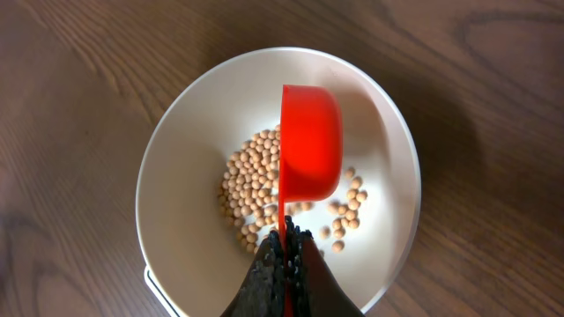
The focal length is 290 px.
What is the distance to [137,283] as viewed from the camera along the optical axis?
11.16 inches

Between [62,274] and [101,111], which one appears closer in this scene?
[62,274]

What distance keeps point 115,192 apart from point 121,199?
12 millimetres

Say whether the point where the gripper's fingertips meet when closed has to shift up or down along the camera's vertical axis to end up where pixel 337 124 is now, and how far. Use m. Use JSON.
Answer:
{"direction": "up", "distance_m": 0.050}

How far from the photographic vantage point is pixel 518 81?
0.226 m

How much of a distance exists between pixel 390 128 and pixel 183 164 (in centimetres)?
14.4

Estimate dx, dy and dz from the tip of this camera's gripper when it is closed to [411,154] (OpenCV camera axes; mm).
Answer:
(64, -36, 42)

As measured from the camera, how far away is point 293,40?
0.990 ft

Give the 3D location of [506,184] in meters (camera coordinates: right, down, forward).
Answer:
(0.169, 0.020, 0.211)

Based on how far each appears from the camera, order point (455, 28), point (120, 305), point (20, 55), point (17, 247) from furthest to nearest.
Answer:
point (20, 55) → point (17, 247) → point (120, 305) → point (455, 28)

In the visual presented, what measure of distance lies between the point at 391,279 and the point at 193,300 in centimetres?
10.8

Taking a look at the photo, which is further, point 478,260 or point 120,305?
point 120,305

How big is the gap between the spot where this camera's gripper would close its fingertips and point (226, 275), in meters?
0.111

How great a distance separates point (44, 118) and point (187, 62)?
0.763 feet

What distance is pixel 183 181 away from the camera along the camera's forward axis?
21.1 cm

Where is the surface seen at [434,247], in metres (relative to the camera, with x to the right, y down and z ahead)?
(0.117, 0.069, 0.214)

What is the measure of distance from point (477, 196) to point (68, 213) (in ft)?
1.378

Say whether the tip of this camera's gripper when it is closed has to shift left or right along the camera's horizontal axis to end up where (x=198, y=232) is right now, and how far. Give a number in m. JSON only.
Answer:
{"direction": "left", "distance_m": 0.058}

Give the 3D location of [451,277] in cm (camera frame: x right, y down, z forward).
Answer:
(12.5, 8.8, 20.6)

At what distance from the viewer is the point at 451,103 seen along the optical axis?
23.7 centimetres

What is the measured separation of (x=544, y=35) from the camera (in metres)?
0.229

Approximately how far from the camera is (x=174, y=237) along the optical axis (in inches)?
7.45

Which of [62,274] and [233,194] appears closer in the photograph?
[233,194]

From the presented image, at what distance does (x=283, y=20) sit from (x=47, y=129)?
349mm

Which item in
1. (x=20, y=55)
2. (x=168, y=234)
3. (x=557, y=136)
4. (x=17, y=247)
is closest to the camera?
(x=168, y=234)

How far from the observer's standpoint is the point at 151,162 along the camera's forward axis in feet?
0.627

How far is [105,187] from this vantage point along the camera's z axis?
329 mm
